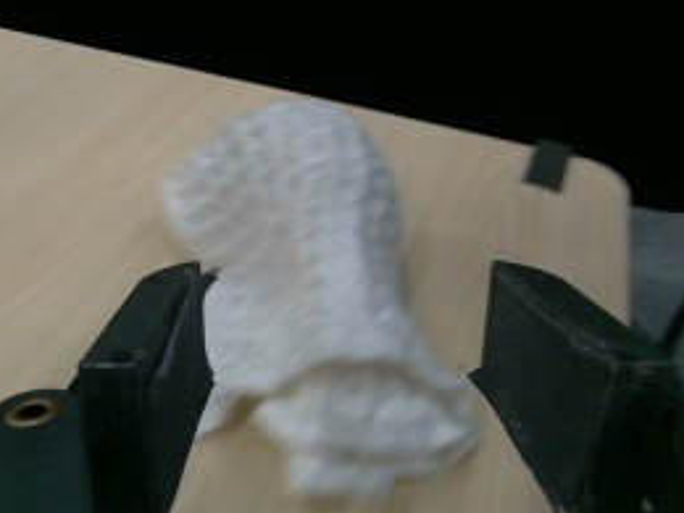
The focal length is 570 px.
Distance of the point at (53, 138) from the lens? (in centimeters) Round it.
Relative to the camera, the point at (53, 138) sits at a depth of 32 cm.
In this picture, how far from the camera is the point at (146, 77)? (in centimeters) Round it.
The point at (146, 77) is at a depth of 37 cm.
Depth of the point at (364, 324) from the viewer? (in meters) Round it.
The range from the camera to the point at (364, 324) is 0.20 m.
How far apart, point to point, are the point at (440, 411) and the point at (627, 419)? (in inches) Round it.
A straight line from the point at (440, 411) to the point at (627, 419) would be 5 in long.
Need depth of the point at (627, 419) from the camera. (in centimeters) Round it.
The point at (627, 419) lies at roughly 7 cm from the camera.
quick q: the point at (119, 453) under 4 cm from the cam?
Nope.
